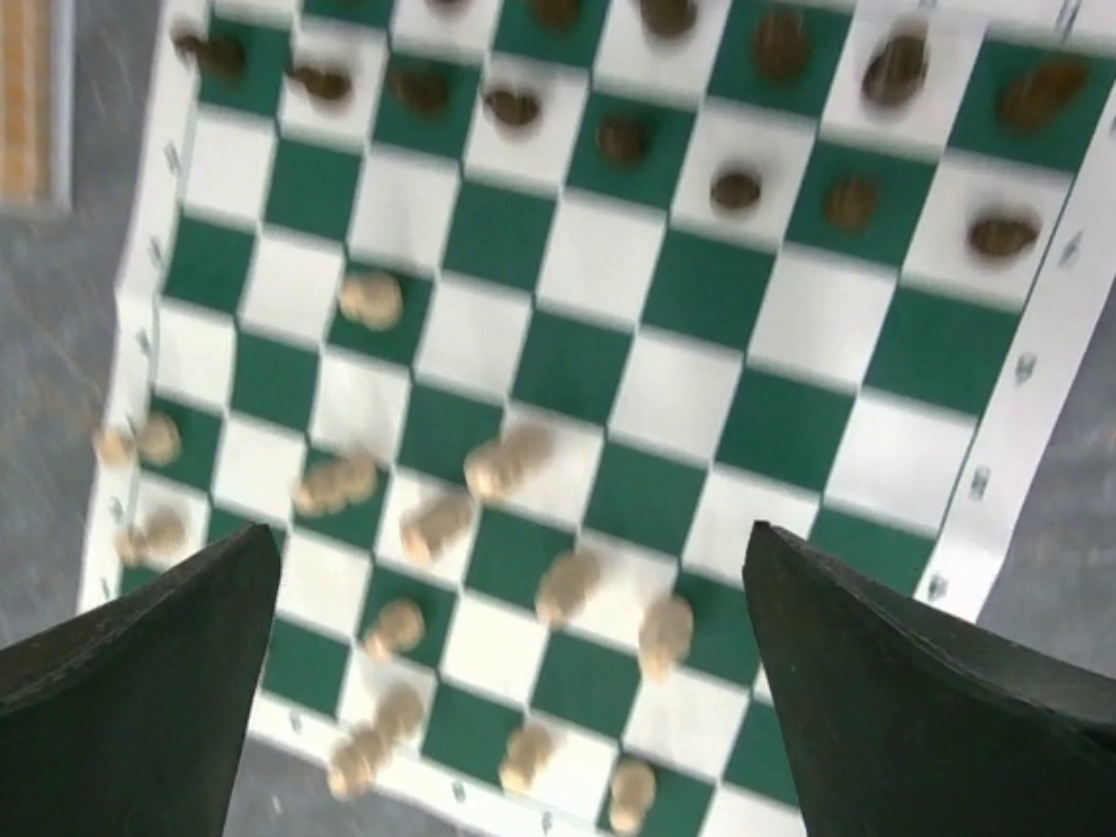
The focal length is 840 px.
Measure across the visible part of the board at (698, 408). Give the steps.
Physical span ≈ 33.5 cm
Edge pixels: (120, 313), (1034, 464)
Apparent span = √((1034 - 120)² + (464 - 313)²) = 926 px
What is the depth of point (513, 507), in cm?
30.6
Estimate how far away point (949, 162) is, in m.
0.250
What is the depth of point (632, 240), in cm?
27.9
